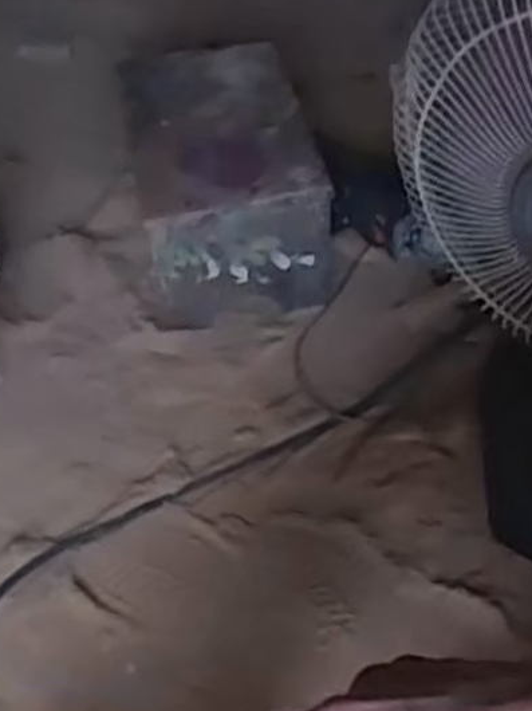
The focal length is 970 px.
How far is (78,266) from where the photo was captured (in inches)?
44.52

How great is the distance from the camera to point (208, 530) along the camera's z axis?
0.890 meters

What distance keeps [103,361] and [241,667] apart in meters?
0.383

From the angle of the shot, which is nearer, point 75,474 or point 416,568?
point 416,568

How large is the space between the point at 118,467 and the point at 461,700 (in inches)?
23.45

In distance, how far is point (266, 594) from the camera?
84.2 cm

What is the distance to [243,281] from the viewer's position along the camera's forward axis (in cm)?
102.3

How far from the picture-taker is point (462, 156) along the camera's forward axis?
2.090 ft

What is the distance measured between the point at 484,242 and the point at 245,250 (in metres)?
0.369

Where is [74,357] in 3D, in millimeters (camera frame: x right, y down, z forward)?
(-207, 2, 1046)

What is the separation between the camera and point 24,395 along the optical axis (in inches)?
39.58

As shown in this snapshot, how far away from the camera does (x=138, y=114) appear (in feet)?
3.428

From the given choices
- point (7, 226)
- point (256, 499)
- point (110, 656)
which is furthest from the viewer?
point (7, 226)

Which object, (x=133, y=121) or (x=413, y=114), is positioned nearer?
(x=413, y=114)

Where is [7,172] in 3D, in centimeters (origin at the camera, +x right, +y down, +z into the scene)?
(-32.7, -23.1, 121.0)

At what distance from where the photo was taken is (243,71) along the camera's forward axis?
3.549 ft

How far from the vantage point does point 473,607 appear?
2.664ft

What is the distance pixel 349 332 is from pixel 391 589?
1.094 feet

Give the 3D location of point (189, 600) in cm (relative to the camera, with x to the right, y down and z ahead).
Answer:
(-6.6, 20.9, 84.1)

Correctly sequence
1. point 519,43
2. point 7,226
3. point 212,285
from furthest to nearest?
point 7,226 → point 212,285 → point 519,43

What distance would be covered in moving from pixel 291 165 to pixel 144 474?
34.5 cm

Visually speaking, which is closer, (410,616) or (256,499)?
(410,616)

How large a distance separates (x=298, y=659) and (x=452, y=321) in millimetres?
426
